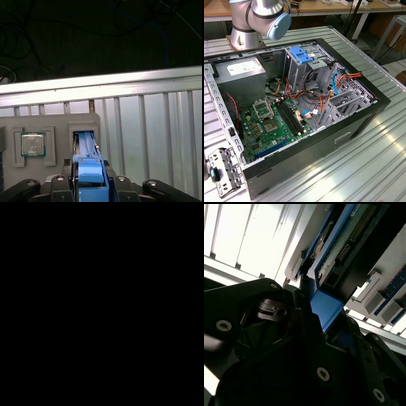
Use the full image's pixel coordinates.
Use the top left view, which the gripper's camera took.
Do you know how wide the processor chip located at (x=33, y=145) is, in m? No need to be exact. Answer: 0.04 metres
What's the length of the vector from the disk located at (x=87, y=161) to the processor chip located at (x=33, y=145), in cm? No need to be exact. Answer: 15 centimetres
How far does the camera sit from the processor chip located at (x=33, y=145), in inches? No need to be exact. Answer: 10 inches
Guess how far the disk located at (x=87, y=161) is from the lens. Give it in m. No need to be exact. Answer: 0.13 metres
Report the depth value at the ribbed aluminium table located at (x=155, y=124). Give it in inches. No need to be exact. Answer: 11 inches
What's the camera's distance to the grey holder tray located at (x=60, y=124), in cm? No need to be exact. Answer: 26 centimetres
